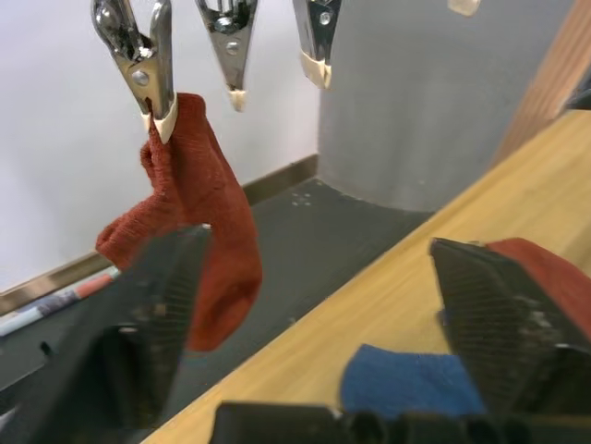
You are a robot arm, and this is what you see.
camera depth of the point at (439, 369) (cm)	23.0
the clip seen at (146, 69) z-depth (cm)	12.4
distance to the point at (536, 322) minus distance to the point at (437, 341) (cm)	-18.7
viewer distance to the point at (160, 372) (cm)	7.0
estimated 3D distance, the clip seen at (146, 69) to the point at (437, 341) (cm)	24.3
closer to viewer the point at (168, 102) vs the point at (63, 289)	point at (168, 102)
